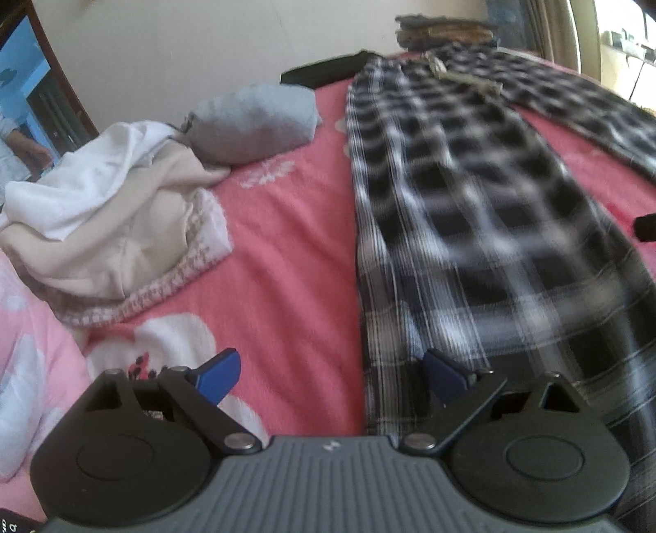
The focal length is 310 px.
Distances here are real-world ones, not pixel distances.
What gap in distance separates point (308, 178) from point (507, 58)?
0.578 m

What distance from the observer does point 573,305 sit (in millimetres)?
141

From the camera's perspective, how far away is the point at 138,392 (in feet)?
0.259

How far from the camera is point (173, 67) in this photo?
4.254ft

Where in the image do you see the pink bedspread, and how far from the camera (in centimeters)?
(286, 245), 25.9 centimeters

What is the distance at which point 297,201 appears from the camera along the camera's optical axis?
0.975 feet

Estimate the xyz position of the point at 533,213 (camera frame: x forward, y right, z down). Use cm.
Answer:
(19.6, 15.9, -5.1)

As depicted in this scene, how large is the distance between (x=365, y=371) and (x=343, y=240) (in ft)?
0.366

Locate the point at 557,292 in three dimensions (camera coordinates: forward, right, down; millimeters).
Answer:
(150, 141, 9)

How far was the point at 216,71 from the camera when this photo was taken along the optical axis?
1386mm

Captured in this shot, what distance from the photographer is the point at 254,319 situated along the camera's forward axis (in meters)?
0.218

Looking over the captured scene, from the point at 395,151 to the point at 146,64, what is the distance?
1875 mm

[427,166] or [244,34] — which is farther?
[244,34]

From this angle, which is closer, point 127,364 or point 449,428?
point 449,428

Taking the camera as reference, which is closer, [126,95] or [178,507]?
[178,507]

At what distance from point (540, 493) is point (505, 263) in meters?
0.167

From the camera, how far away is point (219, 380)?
0.115m

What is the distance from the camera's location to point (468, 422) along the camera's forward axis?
0.065 metres
